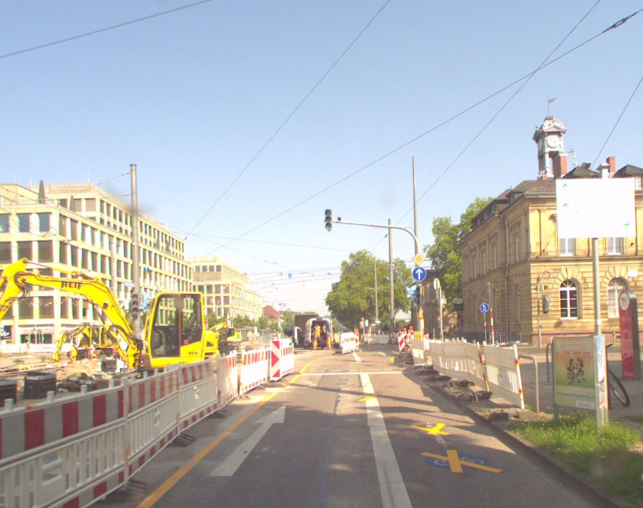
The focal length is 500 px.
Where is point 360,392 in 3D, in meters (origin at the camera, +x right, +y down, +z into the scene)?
(0.92, 3.24, 11.45)

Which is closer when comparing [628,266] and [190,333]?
[190,333]

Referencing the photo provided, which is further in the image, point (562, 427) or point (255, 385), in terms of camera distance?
point (255, 385)

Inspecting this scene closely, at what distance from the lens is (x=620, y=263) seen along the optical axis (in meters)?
33.4

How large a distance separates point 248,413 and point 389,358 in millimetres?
15662

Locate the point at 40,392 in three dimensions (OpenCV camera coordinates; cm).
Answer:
(-664, 326, 1179)

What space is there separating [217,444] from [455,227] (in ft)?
245

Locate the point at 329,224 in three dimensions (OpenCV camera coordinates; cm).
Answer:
(37, -112, 2105)

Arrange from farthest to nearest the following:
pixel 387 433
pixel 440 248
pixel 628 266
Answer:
pixel 440 248, pixel 628 266, pixel 387 433

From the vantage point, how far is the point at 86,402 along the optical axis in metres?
3.97

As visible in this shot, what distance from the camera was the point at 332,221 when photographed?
69.2 feet

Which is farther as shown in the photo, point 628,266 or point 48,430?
point 628,266

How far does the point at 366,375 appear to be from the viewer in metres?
15.6

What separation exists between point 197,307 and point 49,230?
65.6 metres

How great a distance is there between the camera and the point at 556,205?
628cm

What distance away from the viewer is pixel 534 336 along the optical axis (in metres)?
32.9

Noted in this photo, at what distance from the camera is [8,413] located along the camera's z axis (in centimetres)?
930

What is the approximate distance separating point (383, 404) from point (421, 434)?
9.57ft

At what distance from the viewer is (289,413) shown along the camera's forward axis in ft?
28.5

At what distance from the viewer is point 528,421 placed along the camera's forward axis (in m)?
6.51

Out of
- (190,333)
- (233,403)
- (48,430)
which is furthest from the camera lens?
(190,333)

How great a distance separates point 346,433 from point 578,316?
3176 centimetres

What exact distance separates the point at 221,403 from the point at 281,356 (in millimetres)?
4607
